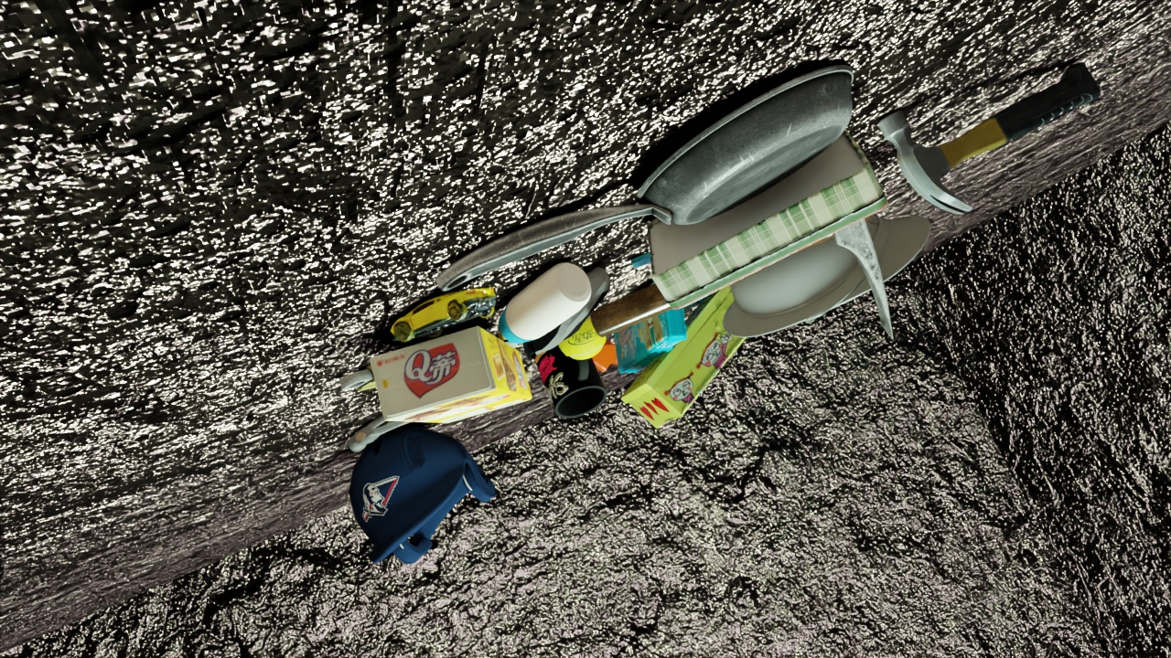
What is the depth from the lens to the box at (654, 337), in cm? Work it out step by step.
Edge pixels: (616, 357), (687, 320)
Real size parallel to the image plane ≈ 11.7 cm
Apparent size = sqrt((687 - 616)^2 + (357 - 320)^2) = 80 px
Focal length ≈ 840 px
Depth = focal length * real size / apparent size = 840 * 11.7 / 80 = 122.8 cm
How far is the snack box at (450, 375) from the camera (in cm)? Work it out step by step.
Edge pixels: (378, 399), (521, 357)
Real size parallel to the image plane ≈ 15.3 cm
Apparent size = sqrt((521 - 378)^2 + (399 - 357)^2) = 149 px
Depth = focal length * real size / apparent size = 840 * 15.3 / 149 = 86.3 cm
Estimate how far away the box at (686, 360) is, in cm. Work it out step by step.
Edge pixels: (732, 293), (629, 405)
Real size parallel to the image plane ≈ 22.5 cm
Apparent size = sqrt((732 - 629)^2 + (405 - 293)^2) = 152 px
Depth = focal length * real size / apparent size = 840 * 22.5 / 152 = 124.3 cm
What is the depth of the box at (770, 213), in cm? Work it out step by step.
Edge pixels: (651, 277), (873, 172)
Real size parallel to the image plane ≈ 21.8 cm
Apparent size = sqrt((873 - 651)^2 + (277 - 172)^2) = 246 px
Depth = focal length * real size / apparent size = 840 * 21.8 / 246 = 74.4 cm
